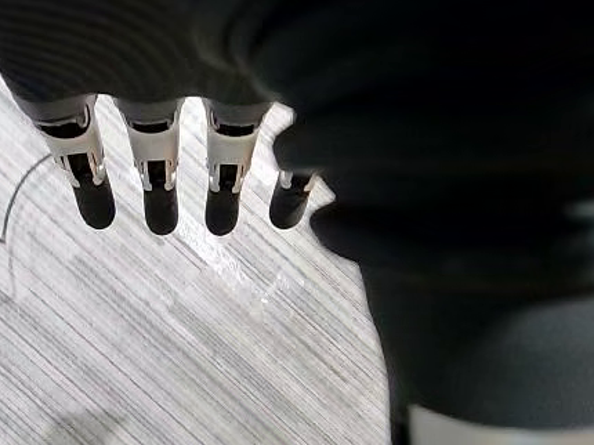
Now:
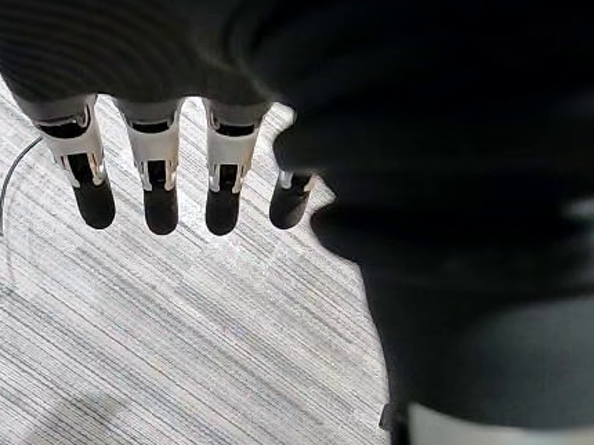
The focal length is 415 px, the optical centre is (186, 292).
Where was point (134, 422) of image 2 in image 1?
[109, 440]
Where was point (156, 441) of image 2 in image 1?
out of view
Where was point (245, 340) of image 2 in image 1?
[235, 367]
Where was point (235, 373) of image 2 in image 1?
[222, 401]
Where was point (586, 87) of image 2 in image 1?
on the gripper
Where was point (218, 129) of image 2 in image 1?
on the gripper
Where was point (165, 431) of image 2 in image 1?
out of view
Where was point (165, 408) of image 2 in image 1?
[144, 429]
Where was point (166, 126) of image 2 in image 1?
on the gripper
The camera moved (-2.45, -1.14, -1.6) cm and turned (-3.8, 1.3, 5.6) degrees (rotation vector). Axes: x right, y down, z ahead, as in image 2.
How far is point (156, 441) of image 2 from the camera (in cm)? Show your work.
In image 1: out of view, so can't triangulate
Depth by eye ≈ 59.2 cm
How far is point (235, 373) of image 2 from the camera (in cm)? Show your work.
In image 1: (222, 401)
Lens distortion: small
Without the rotation = (222, 401) rotated by (3.8, -1.3, -5.6) degrees = (221, 368)
Parallax in x = 221 − 235 = -14 px
Pixels from centre = 221 − 186 = 35 px
Depth = (focal length × move right − pixels from centre × move ahead) ÷ parallax = (415 × (-2.45) − 35 × (-1.6)) ÷ (-14) = (-1016.75 − (-56)) ÷ (-14) = -960.75 ÷ (-14) = 68.6 cm
